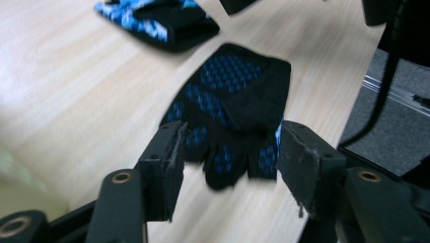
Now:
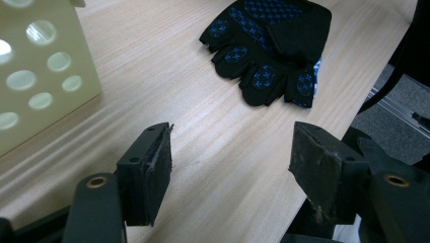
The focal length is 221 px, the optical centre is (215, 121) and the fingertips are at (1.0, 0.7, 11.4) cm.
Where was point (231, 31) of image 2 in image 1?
[189, 113]
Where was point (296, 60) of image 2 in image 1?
[257, 130]
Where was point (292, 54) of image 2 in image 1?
[251, 126]
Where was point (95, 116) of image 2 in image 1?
out of view
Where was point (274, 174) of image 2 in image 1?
out of view
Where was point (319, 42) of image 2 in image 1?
[278, 105]
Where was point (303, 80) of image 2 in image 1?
[265, 154]
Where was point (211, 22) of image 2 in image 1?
[168, 107]
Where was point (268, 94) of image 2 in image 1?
[231, 175]
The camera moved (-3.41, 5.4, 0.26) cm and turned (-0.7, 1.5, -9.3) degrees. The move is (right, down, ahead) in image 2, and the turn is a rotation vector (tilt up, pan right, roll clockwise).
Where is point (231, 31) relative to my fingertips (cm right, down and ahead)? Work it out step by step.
Match in image 1: (189, 113)
Lens distortion: small
Corrected for the turn = (189, 113) rotated by (0.7, -1.5, 9.3) degrees = (185, 106)
Shift in y = 106 − 31 = 75 px
Pixels from centre = 106 − 121 = -15 px
Depth = (focal length × move down − pixels from centre × move ahead) / shift = (221 × 5.4 − (-15) × 0.26) / 75 = (1193.4 − (-3.9)) / 75 = 1197.3 / 75 = 16.0 cm
Right of the camera = (x − centre x) × depth / focal length = (231 − 215) × 16.0 / 221 = 1.2 cm
Down from the camera = (y − centre y) × depth / focal length = (31 − 121) × 16.0 / 221 = -6.5 cm
Offset = (right, down, depth) − fingertips = (1.2, -6.5, 16.0) − (1.0, 0.7, 11.4) = (0.2, -7.2, 4.6) cm
Between the fingers? no
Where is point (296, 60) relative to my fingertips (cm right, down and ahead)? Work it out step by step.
Match in image 1: (257, 130)
Lens distortion: small
Corrected for the turn = (257, 130) rotated by (0.7, -1.5, 9.3) degrees = (249, 133)
Shift in y = 133 − 60 = 73 px
Pixels from centre = 133 − 121 = 12 px
Depth = (focal length × move down − pixels from centre × move ahead) / shift = (221 × 5.4 − 12 × 0.26) / 73 = (1193.4 − 3.12) / 73 = 1190.28 / 73 = 16.3 cm
Right of the camera = (x − centre x) × depth / focal length = (296 − 215) × 16.3 / 221 = 6.0 cm
Down from the camera = (y − centre y) × depth / focal length = (60 − 121) × 16.3 / 221 = -4.5 cm
Offset = (right, down, depth) − fingertips = (6.0, -4.5, 16.3) − (1.0, 0.7, 11.4) = (5.0, -5.2, 4.9) cm
Between the fingers? no
